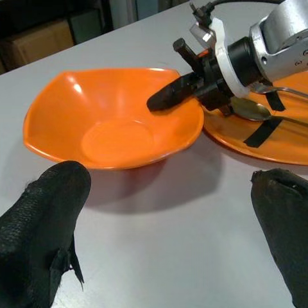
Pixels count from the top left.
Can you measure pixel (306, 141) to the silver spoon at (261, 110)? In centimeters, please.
7.0 centimeters
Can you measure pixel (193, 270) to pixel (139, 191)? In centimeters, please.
9.8 centimeters
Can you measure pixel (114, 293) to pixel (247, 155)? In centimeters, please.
20.1 centimeters
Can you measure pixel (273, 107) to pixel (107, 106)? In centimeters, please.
22.8 centimeters
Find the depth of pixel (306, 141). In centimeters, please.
31.0 centimeters
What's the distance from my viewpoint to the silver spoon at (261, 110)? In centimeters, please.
35.1 centimeters
